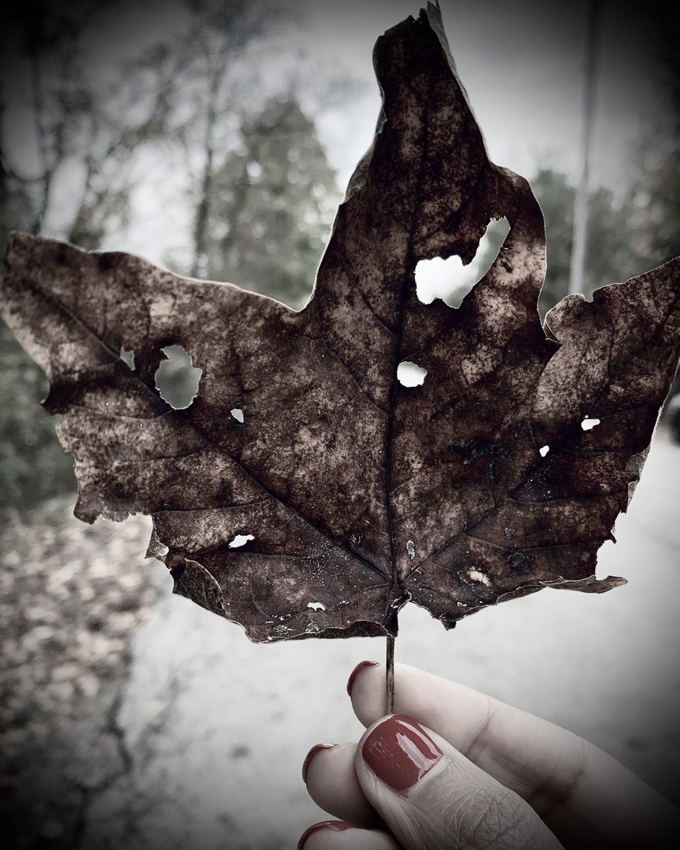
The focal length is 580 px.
Q: What distance separates the leaf stem from the camera? (in cm) Return JSON.
A: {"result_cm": 11.1}
